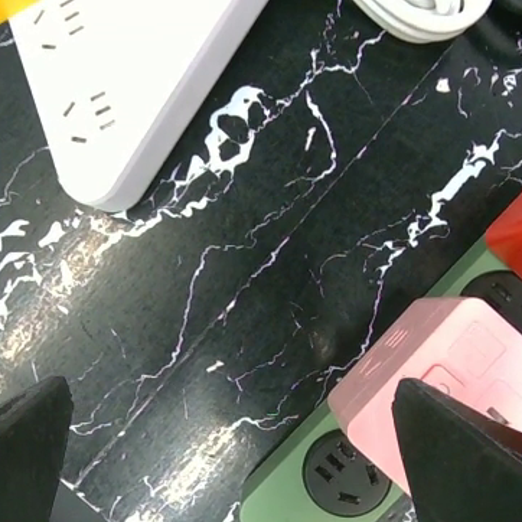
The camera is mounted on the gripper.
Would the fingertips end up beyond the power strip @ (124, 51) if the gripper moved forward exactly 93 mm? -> no
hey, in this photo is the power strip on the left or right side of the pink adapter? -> left
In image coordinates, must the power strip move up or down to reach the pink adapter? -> down
